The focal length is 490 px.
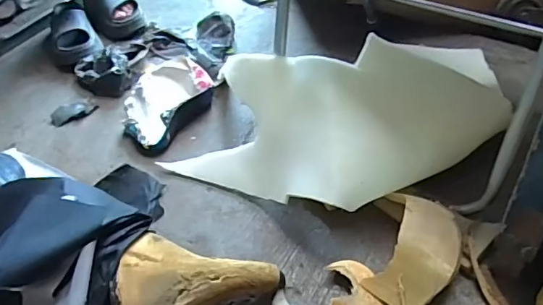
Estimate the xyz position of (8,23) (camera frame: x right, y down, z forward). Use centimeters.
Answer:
(-68.4, -33.6, 127.5)

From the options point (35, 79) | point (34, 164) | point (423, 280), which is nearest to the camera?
point (423, 280)

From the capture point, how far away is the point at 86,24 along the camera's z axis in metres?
1.185

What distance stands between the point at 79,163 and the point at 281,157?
0.425m

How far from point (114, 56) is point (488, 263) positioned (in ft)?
2.844

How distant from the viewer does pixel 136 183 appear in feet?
2.919

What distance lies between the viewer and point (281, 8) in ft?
2.684

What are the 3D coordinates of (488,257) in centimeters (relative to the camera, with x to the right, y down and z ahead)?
(32.4, 15.7, 73.2)

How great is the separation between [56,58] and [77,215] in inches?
22.79

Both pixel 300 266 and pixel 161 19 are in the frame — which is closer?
pixel 300 266

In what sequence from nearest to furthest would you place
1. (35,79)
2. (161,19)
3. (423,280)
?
(423,280)
(35,79)
(161,19)

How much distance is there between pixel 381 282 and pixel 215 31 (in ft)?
2.482

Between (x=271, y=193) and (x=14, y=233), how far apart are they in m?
0.388

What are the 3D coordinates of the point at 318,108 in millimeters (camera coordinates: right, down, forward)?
(74, -69, 761)

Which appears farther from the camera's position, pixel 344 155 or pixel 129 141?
pixel 129 141

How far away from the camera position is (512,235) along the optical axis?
66.4 cm

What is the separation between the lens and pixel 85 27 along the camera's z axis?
117.7 cm

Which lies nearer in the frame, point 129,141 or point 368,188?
point 368,188

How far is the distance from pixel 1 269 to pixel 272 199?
0.407 meters

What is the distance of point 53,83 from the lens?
116.2 cm

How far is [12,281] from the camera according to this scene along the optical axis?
68.4cm

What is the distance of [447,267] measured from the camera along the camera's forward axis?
67.9 cm

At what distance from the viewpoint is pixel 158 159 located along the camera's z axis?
0.944 m
